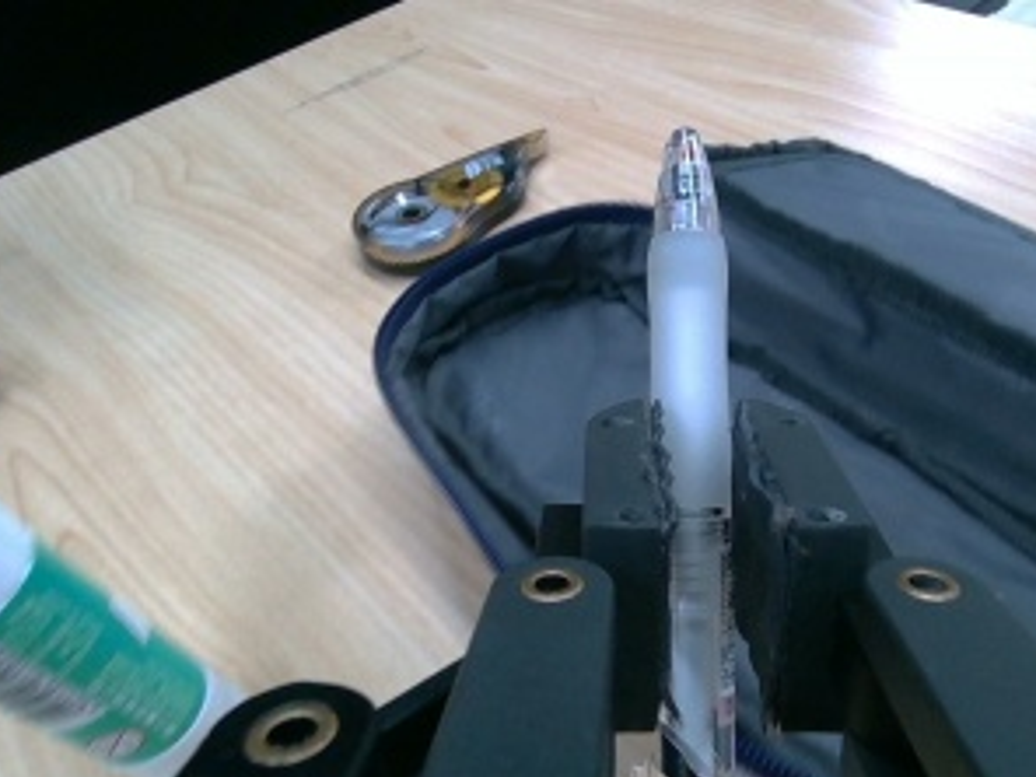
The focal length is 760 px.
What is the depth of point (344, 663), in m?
0.196
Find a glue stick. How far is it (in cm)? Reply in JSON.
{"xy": [8, 624], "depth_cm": 12.4}
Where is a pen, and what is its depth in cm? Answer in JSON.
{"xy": [698, 442], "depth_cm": 9.7}
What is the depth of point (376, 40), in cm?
45.6
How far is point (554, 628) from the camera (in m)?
0.064
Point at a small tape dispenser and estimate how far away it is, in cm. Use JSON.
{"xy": [435, 211], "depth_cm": 30.5}
